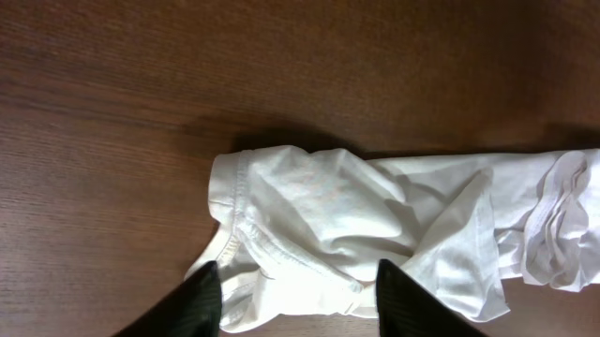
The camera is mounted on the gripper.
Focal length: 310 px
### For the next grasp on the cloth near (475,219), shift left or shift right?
Should be right.

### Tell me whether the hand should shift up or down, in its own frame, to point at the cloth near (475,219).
Move down.

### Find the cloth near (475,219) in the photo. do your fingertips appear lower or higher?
The fingertips are lower in the photo.

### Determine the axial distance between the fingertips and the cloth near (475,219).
Something like 15.4 cm.

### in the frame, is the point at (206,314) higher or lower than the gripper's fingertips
The point at (206,314) is lower in the frame.

